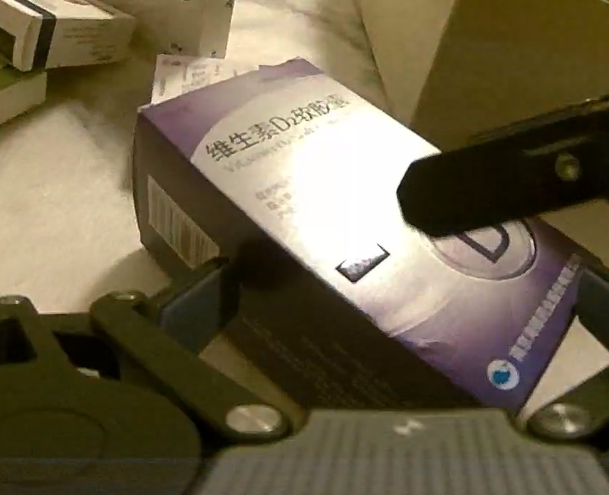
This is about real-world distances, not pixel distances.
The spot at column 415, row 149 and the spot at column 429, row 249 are 4.3 centimeters apart.
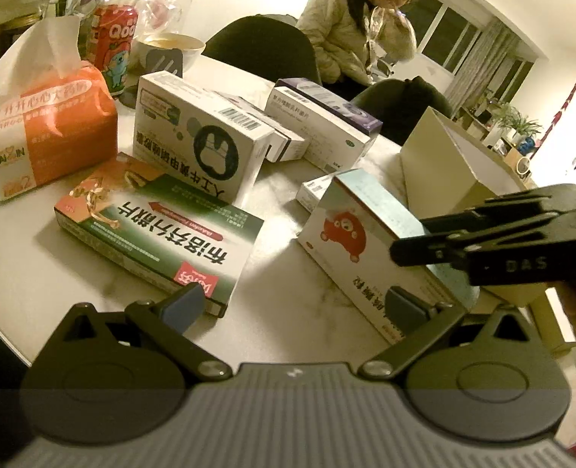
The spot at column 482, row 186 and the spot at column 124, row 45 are 42.6 centimeters apart.
